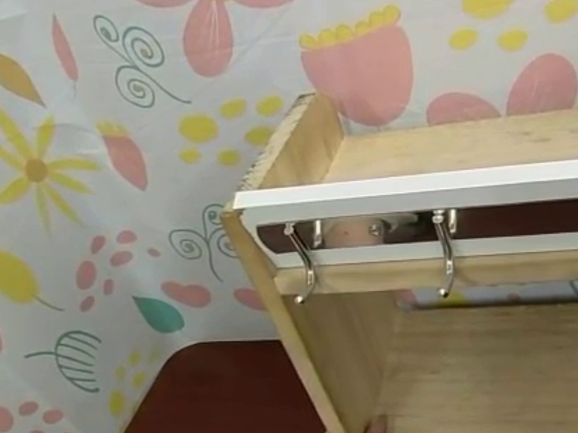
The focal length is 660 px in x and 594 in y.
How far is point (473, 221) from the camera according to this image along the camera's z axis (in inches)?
25.83

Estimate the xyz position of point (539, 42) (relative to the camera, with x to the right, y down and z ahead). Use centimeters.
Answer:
(18.1, -14.0, 48.5)

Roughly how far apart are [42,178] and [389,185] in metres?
0.471

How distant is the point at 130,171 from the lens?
2.265 feet

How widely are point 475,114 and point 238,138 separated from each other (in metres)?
0.202

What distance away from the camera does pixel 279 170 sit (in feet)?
1.366

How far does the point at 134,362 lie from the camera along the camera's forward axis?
2.721 ft

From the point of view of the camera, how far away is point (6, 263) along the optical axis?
2.170 feet

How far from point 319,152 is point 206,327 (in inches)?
16.74

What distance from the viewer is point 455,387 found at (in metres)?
0.534

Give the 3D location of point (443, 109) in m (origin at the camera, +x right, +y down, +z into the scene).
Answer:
(0.122, -0.092, 0.528)

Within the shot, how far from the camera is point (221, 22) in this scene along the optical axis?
1.757 ft

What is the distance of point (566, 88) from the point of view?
1.657 ft

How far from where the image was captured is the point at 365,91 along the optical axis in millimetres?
540

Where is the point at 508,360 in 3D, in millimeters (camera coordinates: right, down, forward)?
(189, 136, 541)
